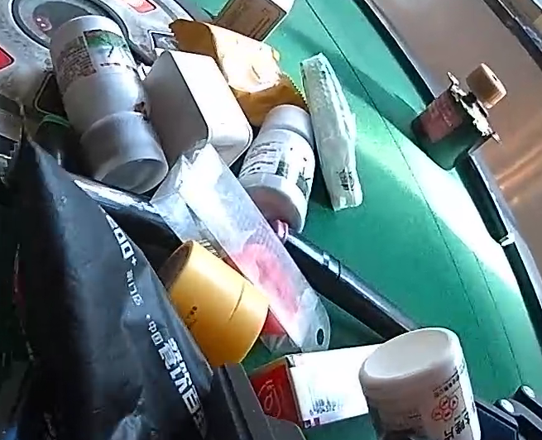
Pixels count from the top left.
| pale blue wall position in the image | Pale blue wall not visible. |
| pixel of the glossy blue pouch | Not in the image. |
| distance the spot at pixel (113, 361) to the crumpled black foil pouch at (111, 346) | 0.3 centimeters. |
